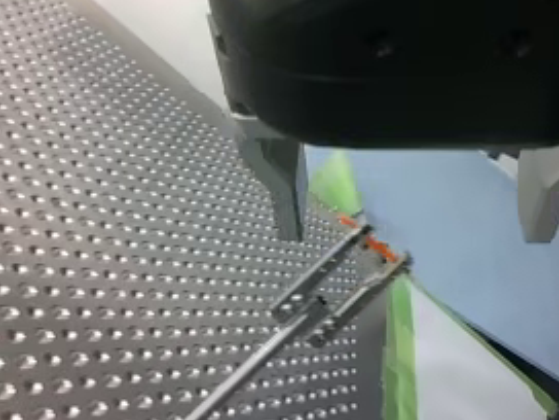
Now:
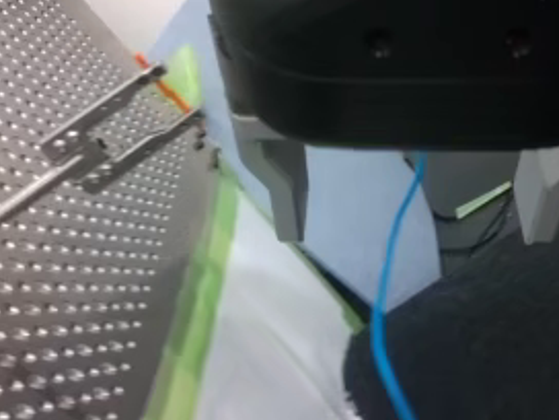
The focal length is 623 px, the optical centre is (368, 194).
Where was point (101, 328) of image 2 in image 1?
out of view
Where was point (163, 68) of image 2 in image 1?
[369, 226]
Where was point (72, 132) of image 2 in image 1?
[297, 296]
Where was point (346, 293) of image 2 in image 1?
[531, 370]
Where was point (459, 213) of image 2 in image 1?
out of view
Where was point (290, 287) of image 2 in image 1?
[477, 375]
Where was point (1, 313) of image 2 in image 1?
out of view
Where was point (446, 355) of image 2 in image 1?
out of view
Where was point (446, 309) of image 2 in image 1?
out of view
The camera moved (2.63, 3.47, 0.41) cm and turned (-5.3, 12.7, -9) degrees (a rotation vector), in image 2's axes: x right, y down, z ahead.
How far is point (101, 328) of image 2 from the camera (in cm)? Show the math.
Same point in image 1: out of view, so can't triangulate
Depth by eye ≈ 39.6 cm
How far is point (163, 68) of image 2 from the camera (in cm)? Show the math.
Same point in image 1: (369, 226)
Lens distortion: small
With the camera's turn undone = (369, 226) rotated by (5.3, -12.7, 9) degrees = (229, 157)
Shift in y = 157 − 68 = 89 px
Pixels from centre = 157 − 194 = -37 px
Depth = (focal length × move down − pixels from centre × move ahead) ÷ shift = (623 × 3.47 − (-37) × 0.41) ÷ 89 = (2161.81 − (-15.17)) ÷ 89 = 2176.98 ÷ 89 = 24.5 cm
